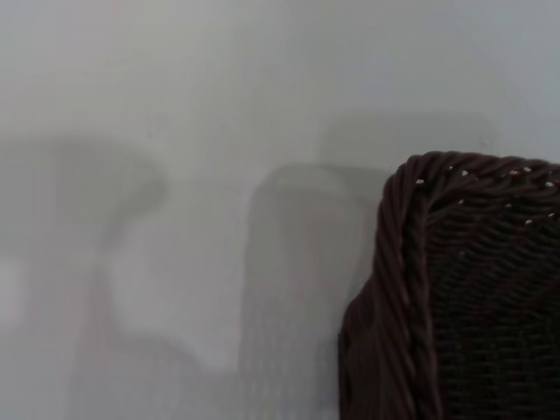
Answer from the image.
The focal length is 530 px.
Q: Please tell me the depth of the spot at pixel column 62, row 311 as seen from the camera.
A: About 26.2 cm.
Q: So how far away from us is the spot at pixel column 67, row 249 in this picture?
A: About 27.3 cm.
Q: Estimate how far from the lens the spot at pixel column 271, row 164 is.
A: About 32.1 cm.
